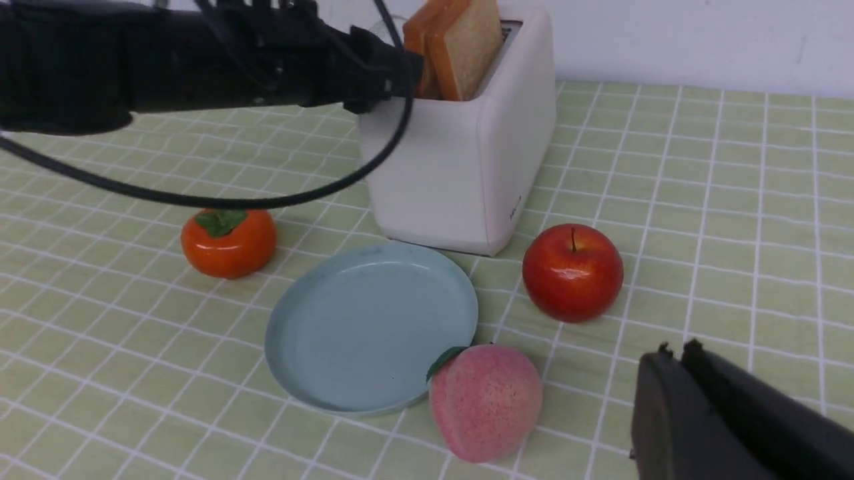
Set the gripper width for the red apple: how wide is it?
about 78 mm
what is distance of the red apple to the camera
about 467 mm
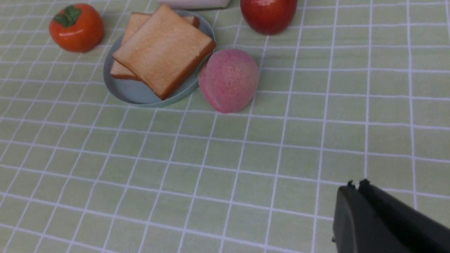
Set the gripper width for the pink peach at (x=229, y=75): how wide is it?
about 78 mm
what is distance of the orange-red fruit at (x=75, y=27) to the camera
about 529 mm
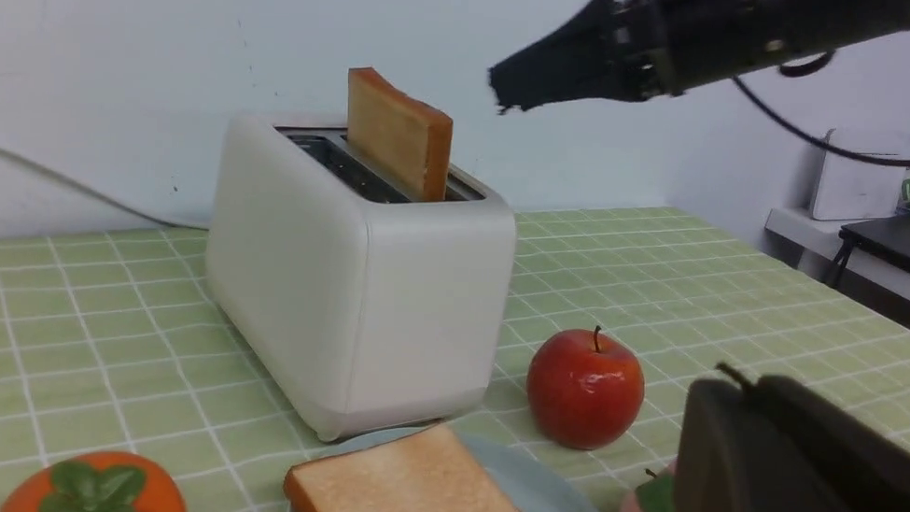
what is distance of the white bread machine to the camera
about 477 mm
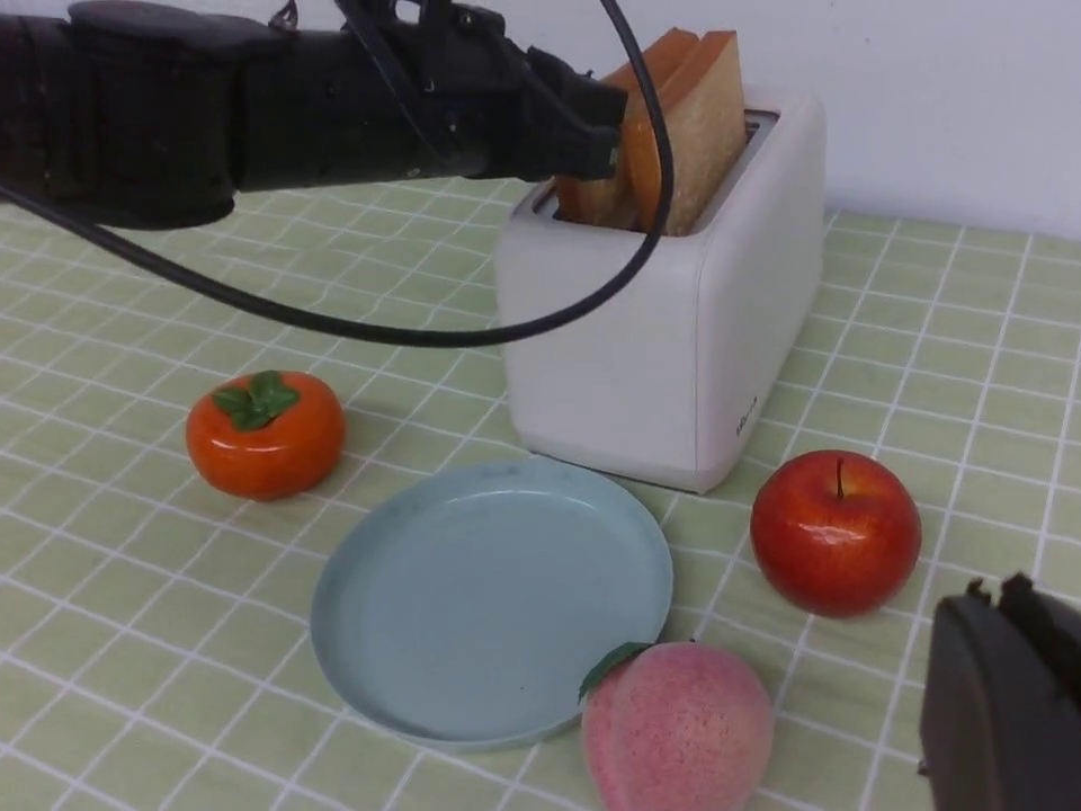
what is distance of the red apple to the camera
about 471 mm
